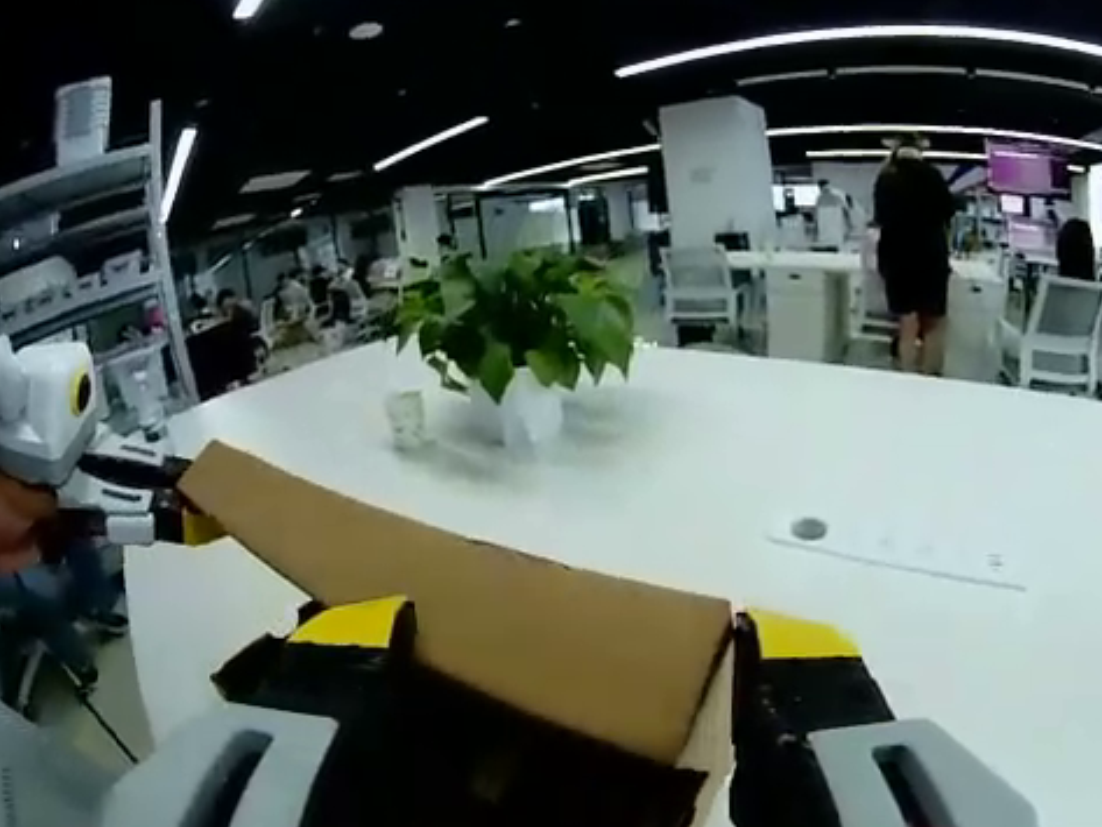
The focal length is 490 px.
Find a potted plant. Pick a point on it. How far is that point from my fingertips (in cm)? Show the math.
Where the fingertips would meet: pixel (609, 580), depth ≈ 12.8 cm
Potted plant: pixel (511, 329), depth ≈ 65.1 cm
Forward = object depth - fingertip depth = 65.1 - 12.8 = 52.3 cm
Right of the fingertips ≈ -8.7 cm
Down from the fingertips ≈ -12.2 cm
Distance = sqrt(forward^2 + right^2 + down^2) = sqrt(52.3^2 + (-8.7)^2 + (-12.2)^2) = 54.4 cm
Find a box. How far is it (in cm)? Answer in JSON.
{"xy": [569, 679], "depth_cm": 9.3}
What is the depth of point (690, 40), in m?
3.31
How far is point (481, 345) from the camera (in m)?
0.64
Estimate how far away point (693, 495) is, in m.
0.56
